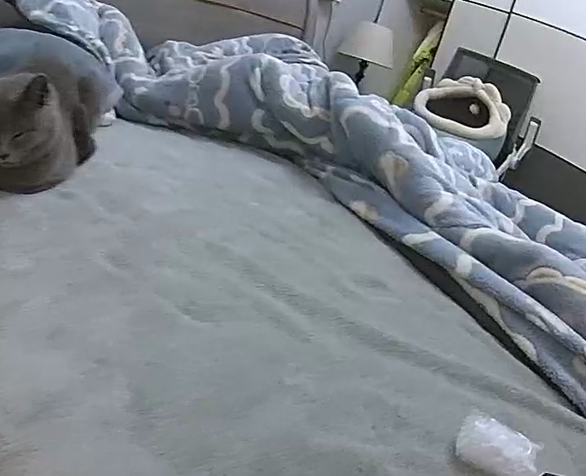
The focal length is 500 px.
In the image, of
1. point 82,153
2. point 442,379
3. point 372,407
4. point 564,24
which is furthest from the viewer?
point 564,24

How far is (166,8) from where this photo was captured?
1611 mm

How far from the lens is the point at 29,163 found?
1.665ft

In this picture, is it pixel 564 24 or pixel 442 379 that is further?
pixel 564 24

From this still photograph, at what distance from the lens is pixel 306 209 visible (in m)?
0.720

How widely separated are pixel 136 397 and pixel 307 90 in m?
0.772

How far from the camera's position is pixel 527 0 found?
2.039 meters

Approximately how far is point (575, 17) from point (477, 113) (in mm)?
747

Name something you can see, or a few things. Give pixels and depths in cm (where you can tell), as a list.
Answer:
- grey cat [31,134]: 48.5 cm
- bed [189,326]: 35.8 cm
- blue blanket [458,187]

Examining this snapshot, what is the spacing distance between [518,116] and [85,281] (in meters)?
2.105

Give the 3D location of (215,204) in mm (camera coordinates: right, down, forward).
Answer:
(-95, -43, 624)

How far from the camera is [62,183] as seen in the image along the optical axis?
566mm

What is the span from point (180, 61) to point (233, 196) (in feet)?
3.271

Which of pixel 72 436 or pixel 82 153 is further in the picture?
pixel 82 153

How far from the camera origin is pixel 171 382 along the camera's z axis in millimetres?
297

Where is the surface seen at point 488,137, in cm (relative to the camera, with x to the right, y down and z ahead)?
(78.1, -43.7, 189.7)

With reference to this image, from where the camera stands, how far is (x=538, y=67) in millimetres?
2031

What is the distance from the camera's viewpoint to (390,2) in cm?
257.7
